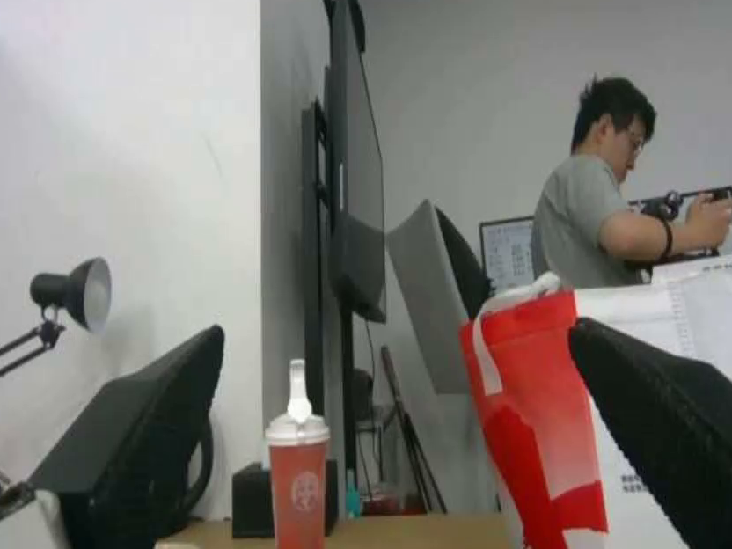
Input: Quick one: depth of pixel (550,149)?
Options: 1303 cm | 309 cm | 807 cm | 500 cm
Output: 309 cm
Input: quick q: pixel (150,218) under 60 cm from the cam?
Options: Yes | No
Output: No
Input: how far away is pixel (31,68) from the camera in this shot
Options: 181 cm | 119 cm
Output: 119 cm
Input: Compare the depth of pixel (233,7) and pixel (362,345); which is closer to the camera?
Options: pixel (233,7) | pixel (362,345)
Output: pixel (233,7)
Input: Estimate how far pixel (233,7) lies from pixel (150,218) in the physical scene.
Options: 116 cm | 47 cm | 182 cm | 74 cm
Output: 47 cm
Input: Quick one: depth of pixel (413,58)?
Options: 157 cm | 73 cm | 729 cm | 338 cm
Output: 338 cm
